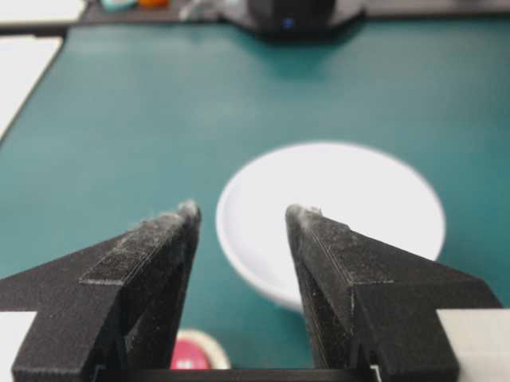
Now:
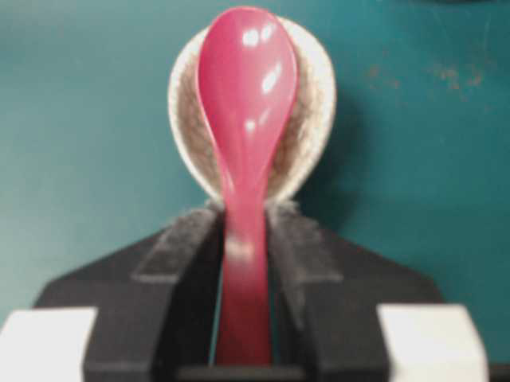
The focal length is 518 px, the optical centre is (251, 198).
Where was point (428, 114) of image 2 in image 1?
out of view
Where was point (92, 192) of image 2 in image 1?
out of view
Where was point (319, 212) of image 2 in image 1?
out of view
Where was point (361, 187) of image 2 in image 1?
out of view
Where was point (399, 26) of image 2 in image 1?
[289, 327]
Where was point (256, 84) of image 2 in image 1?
out of view
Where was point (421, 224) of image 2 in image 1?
out of view
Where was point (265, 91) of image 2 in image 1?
out of view
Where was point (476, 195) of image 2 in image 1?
out of view
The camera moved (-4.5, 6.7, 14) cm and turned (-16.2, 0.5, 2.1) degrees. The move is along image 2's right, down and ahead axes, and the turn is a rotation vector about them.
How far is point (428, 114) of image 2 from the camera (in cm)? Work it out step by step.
Same point in image 1: out of view, so can't triangulate
Estimated depth ~ 22.0 cm
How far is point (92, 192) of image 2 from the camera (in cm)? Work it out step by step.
Same point in image 1: out of view, so can't triangulate
Estimated depth ~ 21.1 cm
